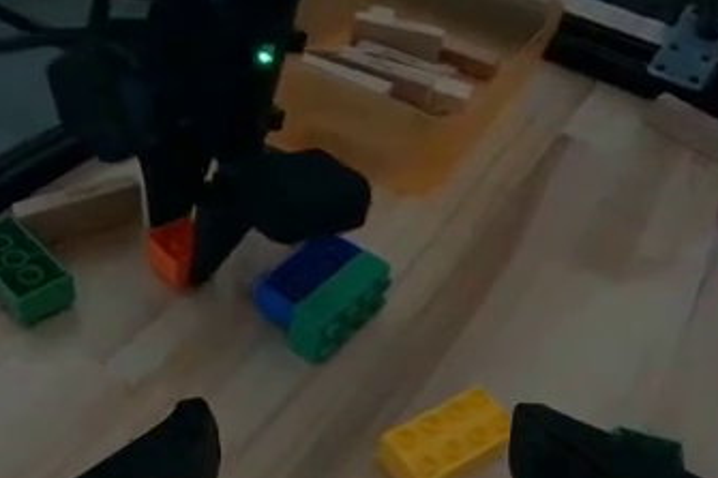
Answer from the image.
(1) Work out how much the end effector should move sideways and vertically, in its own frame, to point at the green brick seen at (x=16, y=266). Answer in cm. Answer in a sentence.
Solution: It's 16.8 cm left and 4.5 cm down in the gripper's frame.
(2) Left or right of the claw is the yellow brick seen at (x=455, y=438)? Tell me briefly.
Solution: Right, judging by the image.
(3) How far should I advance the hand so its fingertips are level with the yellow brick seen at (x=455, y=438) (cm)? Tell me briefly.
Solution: Approximately 19.3 cm.
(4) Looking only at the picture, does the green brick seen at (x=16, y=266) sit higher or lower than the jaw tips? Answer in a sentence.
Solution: The green brick seen at (x=16, y=266) is higher in the picture.
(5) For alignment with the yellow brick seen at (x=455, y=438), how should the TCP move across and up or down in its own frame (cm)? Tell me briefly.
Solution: Move 5.8 cm right and 11.0 cm down.
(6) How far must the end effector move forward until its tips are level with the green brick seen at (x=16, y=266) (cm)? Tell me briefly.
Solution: About 26.1 cm along the axis.
